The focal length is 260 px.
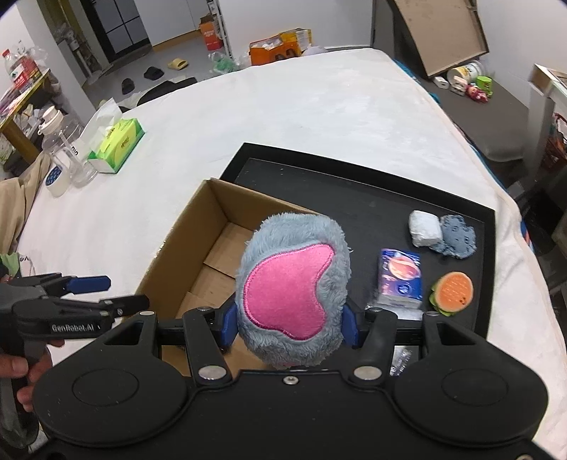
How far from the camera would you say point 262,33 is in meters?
1.23

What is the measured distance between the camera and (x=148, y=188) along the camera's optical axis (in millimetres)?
458

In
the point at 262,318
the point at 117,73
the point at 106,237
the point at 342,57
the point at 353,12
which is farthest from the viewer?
the point at 117,73

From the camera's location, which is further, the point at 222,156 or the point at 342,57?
the point at 342,57

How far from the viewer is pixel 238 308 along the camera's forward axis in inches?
4.47

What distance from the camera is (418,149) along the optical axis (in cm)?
42.3

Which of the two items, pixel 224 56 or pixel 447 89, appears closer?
pixel 447 89

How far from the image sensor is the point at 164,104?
1.983 ft

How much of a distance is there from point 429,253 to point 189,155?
0.46 m

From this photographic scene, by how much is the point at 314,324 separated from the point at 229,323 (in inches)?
1.44

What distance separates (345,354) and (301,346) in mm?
180

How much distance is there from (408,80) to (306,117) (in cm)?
29.7

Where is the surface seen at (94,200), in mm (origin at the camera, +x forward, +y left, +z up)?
(479, 448, 75)

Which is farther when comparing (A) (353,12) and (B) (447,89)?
(A) (353,12)

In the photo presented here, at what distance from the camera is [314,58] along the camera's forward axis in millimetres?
614

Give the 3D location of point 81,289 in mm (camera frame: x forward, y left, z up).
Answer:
(221, 231, -63)

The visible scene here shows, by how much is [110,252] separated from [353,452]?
1.626 feet

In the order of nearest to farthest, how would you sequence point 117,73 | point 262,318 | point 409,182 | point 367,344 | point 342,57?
1. point 367,344
2. point 262,318
3. point 409,182
4. point 342,57
5. point 117,73

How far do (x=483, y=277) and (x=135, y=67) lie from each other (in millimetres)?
2934

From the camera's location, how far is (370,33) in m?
1.35

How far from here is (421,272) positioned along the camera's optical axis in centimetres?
32.1

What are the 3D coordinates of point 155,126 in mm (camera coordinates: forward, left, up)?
(561, 338, 266)

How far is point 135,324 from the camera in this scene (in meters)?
0.08
